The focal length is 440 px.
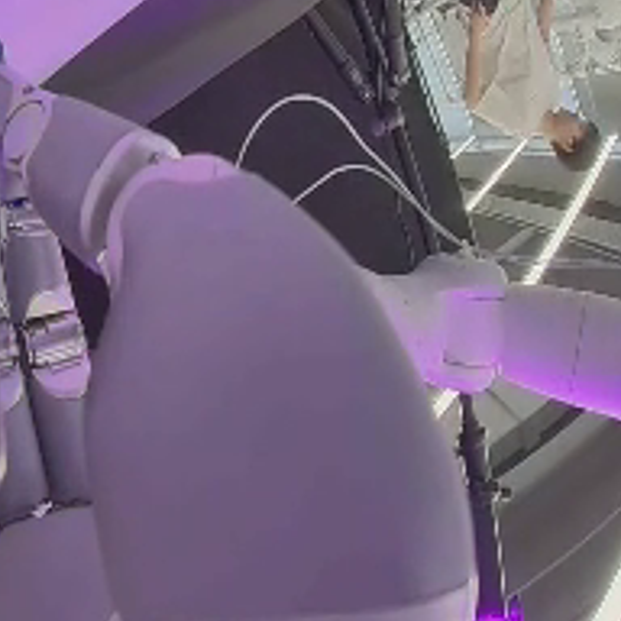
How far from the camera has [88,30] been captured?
195 mm

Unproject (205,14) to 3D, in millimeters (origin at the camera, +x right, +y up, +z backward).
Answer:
(-74, 193, -318)

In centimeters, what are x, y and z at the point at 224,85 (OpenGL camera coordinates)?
(-12.1, 28.0, -64.0)

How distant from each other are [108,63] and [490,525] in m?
0.726

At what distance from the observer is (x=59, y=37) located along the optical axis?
17.7cm

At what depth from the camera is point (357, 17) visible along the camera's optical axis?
27.86 inches

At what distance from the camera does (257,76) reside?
25.54 inches

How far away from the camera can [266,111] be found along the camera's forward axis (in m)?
0.654

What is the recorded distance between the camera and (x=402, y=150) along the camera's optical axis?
713 mm

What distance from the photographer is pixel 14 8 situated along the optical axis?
12.3 cm

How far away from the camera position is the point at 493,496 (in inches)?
27.26

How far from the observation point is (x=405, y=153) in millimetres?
713

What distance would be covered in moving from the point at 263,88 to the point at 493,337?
1.434 ft

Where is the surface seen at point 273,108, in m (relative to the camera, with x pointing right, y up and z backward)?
(-0.047, 0.246, -0.650)
